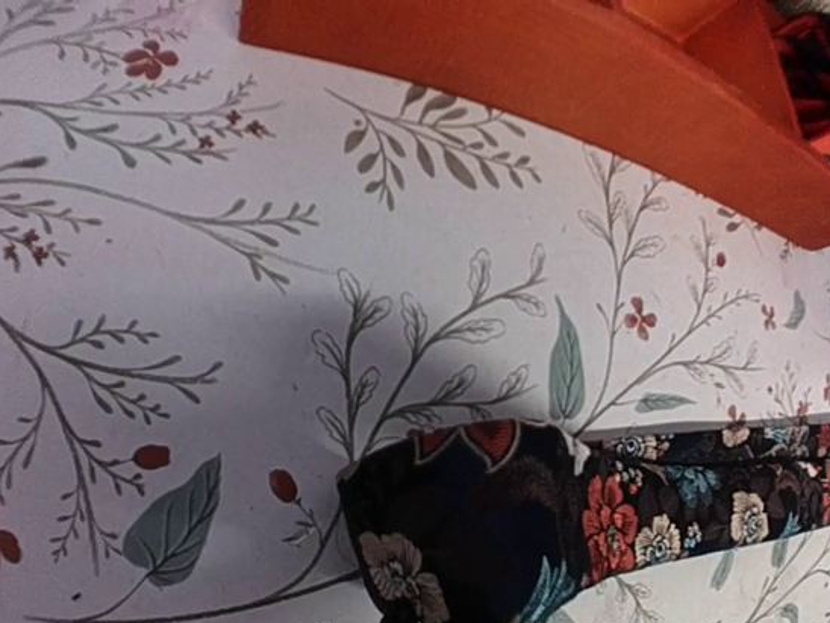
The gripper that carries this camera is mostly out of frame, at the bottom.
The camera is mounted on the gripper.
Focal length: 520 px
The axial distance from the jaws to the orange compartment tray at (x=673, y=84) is 3.3 inches.
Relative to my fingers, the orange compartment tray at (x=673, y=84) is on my right.
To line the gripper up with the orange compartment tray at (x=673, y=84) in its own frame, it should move 2.4 inches to the right and 4.1 inches up.
